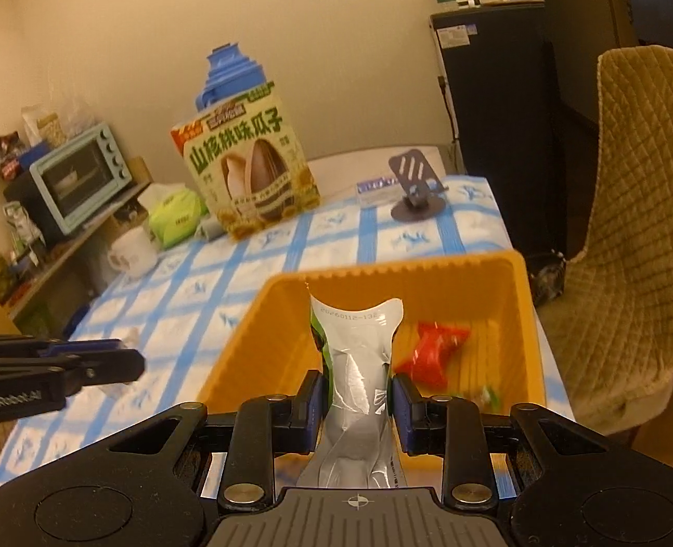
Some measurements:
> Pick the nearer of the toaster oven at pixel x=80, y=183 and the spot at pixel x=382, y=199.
I'd say the spot at pixel x=382, y=199.
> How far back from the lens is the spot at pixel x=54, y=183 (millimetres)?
It's roughly 1107 mm from the lens.
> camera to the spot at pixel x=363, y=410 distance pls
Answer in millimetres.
I'd estimate 124 mm.
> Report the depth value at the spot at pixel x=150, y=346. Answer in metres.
Close to 0.529 m.
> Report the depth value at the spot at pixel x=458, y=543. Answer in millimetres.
Estimated at 44 mm.
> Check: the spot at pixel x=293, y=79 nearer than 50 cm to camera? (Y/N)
N.
